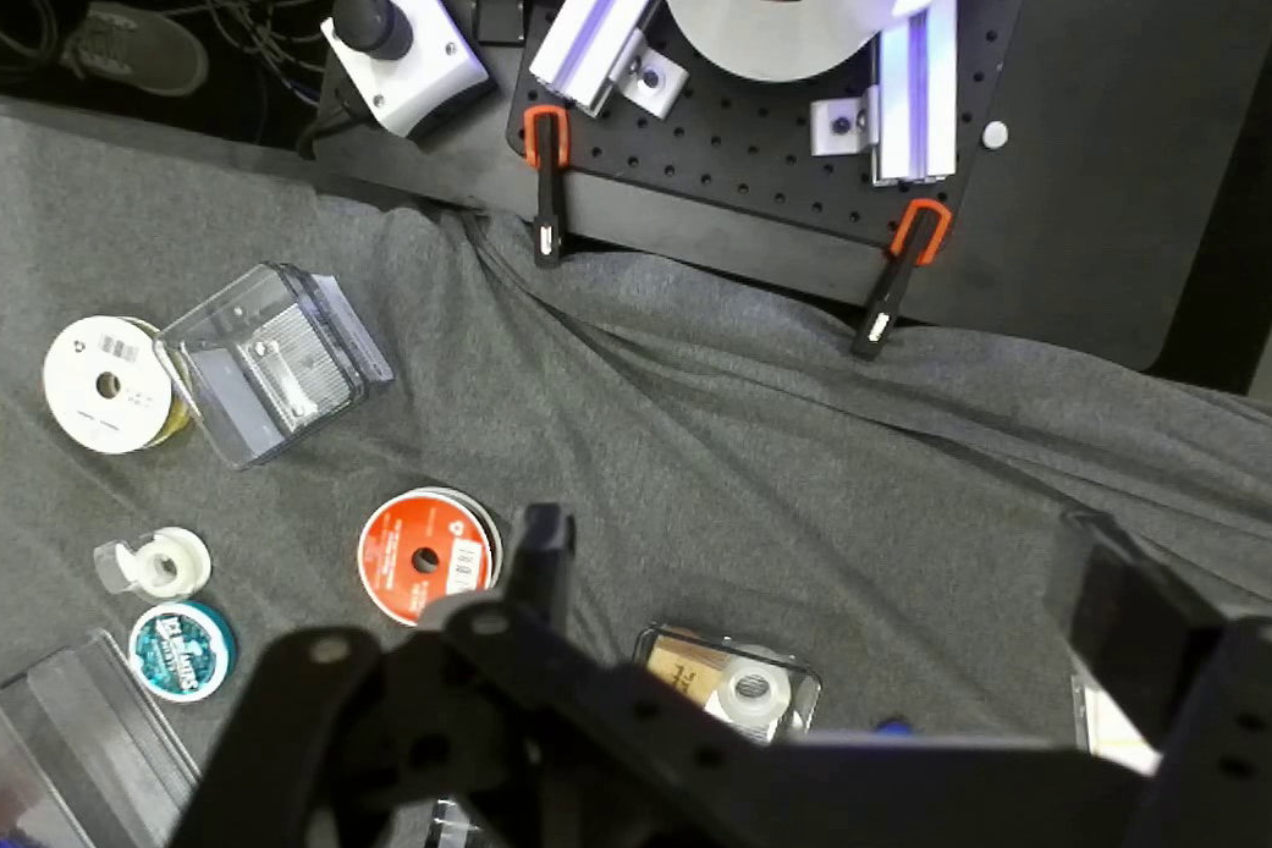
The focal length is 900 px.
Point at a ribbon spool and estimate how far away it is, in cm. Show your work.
Pixel: (117, 407)
Edges: (83, 319), (135, 450)
Size in the image = √((135 - 83)² + (450 - 319)²) = 141 px
Actual size ≈ 10.1 cm
Distance from the camera = focal length × actual size / size in the image = 900 × 10.1 / 141 = 64.5 cm
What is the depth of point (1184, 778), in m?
0.08
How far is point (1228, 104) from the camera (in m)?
0.58
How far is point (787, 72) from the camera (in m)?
0.57
